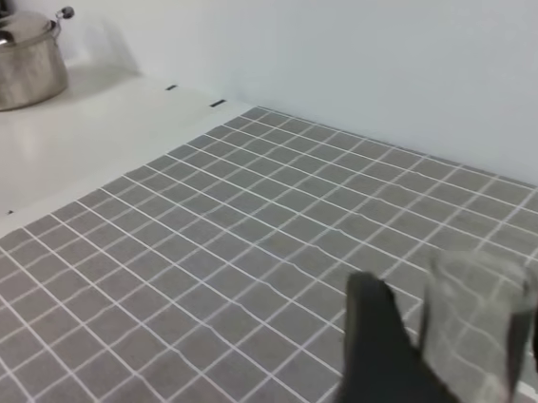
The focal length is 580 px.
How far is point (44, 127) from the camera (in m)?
1.06
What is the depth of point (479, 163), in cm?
73.3
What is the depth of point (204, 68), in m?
1.07
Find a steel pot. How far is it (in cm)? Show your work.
Position in the image: (9, 55)
Opposite edges: (11, 15), (31, 104)
Span in the image = √((31 − 11)² + (104 − 15)²) = 91 px
Real span ≈ 18.3 cm
Distance from the camera = focal length × real span ÷ span in the image = 580 × 18.3 ÷ 91 = 116.6 cm
